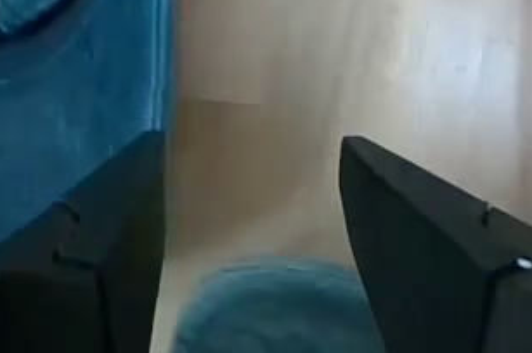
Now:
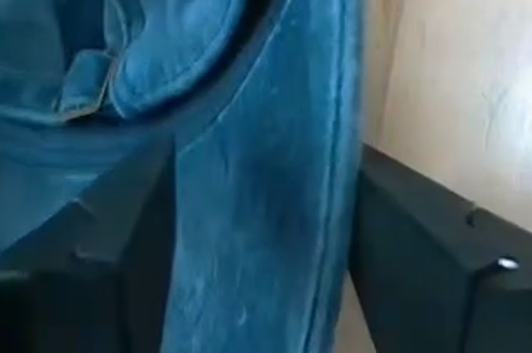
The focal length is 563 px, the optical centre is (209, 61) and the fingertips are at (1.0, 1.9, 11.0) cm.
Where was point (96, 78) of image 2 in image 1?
out of view
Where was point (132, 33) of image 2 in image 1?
out of view
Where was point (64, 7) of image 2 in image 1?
out of view
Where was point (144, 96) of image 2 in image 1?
[23, 13]
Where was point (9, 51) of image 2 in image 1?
out of view
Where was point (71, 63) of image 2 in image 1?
out of view
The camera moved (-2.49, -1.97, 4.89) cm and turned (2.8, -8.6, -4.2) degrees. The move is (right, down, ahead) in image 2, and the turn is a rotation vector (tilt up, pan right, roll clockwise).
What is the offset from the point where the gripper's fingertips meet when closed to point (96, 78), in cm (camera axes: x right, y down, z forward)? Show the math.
Same point in image 1: out of view, so can't triangulate
Depth by eye ≈ 13.9 cm
Right of the camera = (x - centre x) · depth / focal length = (96 - 209) · 13.9 / 563 = -2.8 cm
Down from the camera = (y - centre y) · depth / focal length = (78 - 61) · 13.9 / 563 = 0.4 cm
From the fingertips = (right, down, depth) - fingertips = (-2.8, 0.4, 13.9) - (1.0, 1.9, 11.0) = (-3.8, -1.5, 2.9) cm
Between the fingers? no
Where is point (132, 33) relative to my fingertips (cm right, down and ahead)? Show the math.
Same point in image 1: out of view, so can't triangulate
Depth by eye ≈ 13.7 cm
Right of the camera = (x - centre x) · depth / focal length = (132 - 209) · 13.7 / 563 = -1.9 cm
Down from the camera = (y - centre y) · depth / focal length = (33 - 61) · 13.7 / 563 = -0.7 cm
From the fingertips = (right, down, depth) - fingertips = (-1.9, -0.7, 13.7) - (1.0, 1.9, 11.0) = (-2.9, -2.6, 2.7) cm
Between the fingers? no
